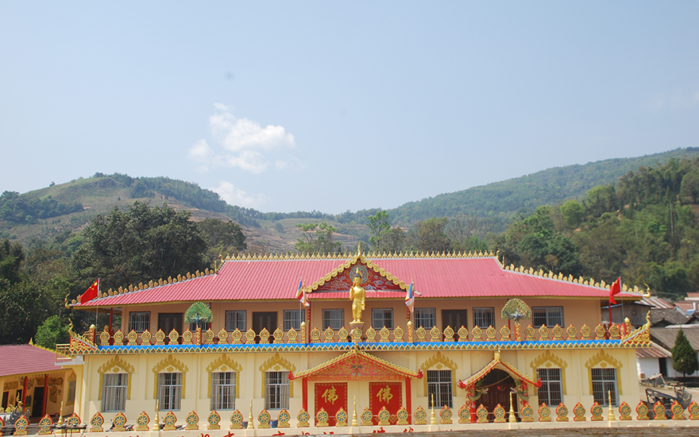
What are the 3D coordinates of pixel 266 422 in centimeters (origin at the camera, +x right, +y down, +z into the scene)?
(-315, 773, 2047)

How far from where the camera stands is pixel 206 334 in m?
23.4

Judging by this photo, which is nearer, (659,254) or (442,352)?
(442,352)

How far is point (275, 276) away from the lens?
26.0 metres

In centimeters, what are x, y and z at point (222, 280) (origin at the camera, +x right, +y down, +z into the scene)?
(-608, 297, 2572)

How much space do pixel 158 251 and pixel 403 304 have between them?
2974 centimetres

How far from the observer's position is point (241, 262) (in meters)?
27.8

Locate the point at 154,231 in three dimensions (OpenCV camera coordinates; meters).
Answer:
(-17.28, 1.16, 47.78)

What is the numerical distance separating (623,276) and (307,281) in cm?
6521

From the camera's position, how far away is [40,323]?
131 feet

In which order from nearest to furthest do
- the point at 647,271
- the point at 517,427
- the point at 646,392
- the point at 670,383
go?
the point at 517,427 < the point at 646,392 < the point at 670,383 < the point at 647,271

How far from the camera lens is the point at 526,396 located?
2272 centimetres

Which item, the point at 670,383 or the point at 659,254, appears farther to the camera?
the point at 659,254

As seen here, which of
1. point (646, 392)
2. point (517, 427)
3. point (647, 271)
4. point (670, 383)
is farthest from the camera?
point (647, 271)

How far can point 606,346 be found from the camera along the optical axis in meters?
23.2

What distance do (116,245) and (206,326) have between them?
27918 mm

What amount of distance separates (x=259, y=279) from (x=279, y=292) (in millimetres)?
1951

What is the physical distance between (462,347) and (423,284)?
11.0 feet

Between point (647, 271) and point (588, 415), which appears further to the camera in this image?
point (647, 271)

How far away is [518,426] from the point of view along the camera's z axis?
20.6 meters

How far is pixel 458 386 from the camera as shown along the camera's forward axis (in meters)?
22.9

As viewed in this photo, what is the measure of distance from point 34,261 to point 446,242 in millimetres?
53282

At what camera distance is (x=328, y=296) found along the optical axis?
916 inches
